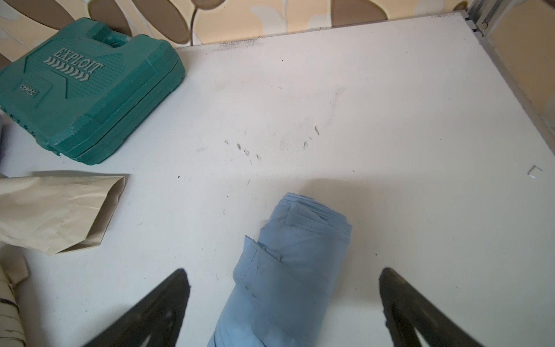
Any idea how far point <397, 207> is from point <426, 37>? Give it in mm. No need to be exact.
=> Best guess: 265 millimetres.
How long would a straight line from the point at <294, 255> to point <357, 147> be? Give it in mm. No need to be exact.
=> 140 millimetres or so.
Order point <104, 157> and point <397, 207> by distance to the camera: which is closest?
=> Point <397, 207> is nearer the lens.
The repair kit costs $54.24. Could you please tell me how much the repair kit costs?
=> The repair kit costs $54.24.
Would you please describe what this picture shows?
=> A blue rolled or folded fabric item lies between two dark gripper fingers, with a green hard case and some beige items off to the left.
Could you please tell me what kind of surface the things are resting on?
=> A flat white surface
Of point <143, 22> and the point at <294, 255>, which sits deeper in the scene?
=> That would be point <143, 22>.
